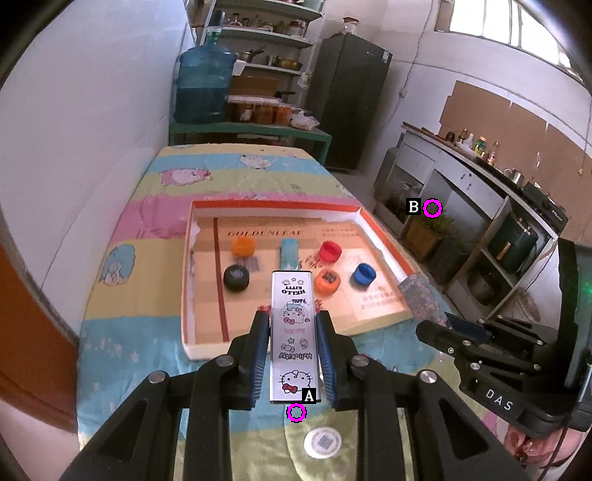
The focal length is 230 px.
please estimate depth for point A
16.4cm

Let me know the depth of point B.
133.2cm

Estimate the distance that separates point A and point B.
158.3cm

